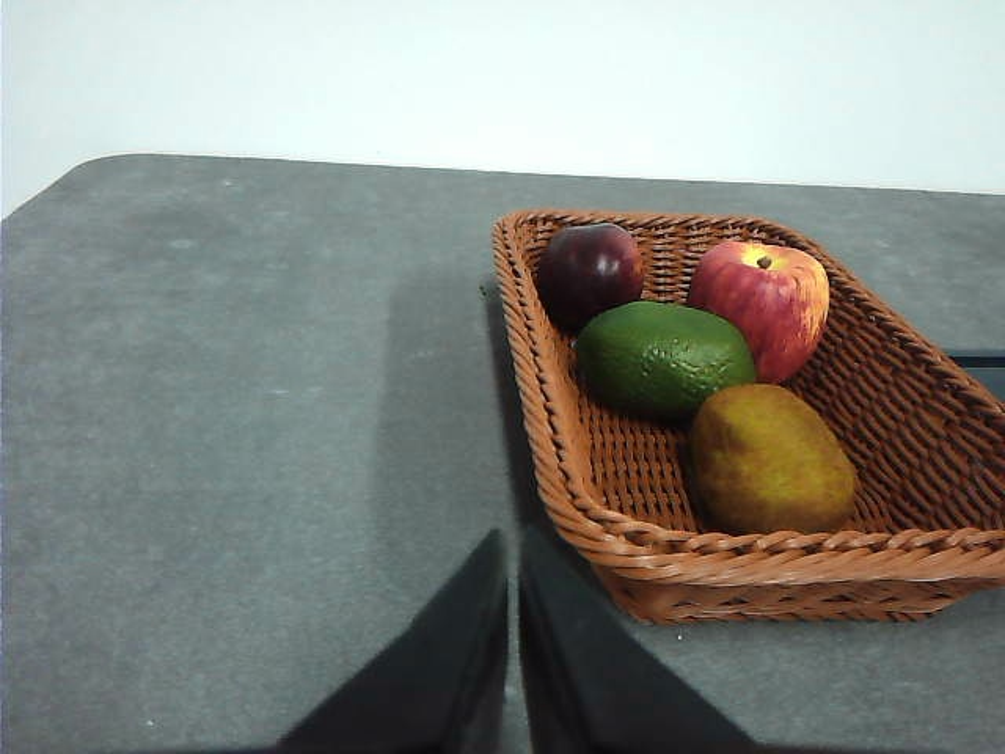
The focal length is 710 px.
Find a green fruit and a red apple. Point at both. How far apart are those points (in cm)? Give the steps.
Green fruit: at (650, 360), depth ≈ 32.6 cm
Red apple: at (770, 289), depth ≈ 34.8 cm
Offset across the image ≈ 7.1 cm
Depth offset = 34.8 - 32.6 = 2.2 cm
Distance = sqrt(offset across the image^2 + depth offset^2) = sqrt(7.1^2 + 2.2^2) = 7.4 cm
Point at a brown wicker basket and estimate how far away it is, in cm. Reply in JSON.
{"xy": [919, 428], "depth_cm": 30.9}
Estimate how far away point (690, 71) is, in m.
0.688
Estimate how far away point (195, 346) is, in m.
0.398
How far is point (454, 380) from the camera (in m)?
0.390
